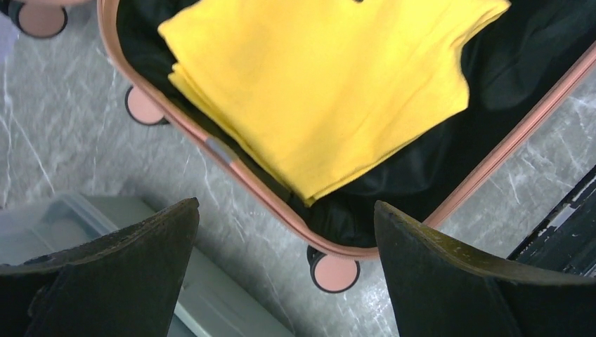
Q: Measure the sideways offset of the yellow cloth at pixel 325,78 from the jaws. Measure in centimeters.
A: My estimate is 3.4 centimeters right.
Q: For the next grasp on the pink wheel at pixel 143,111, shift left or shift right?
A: Pretty sure it's left.
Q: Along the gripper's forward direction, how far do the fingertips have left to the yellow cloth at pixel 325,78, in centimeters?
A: Close to 19.5 centimeters.
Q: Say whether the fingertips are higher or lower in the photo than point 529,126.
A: In the photo, the fingertips appear lower than point 529,126.
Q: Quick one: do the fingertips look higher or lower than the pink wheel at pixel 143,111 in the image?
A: The fingertips are lower in the image.
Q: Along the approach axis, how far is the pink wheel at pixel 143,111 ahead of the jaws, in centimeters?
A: I'd say 19.8 centimeters.
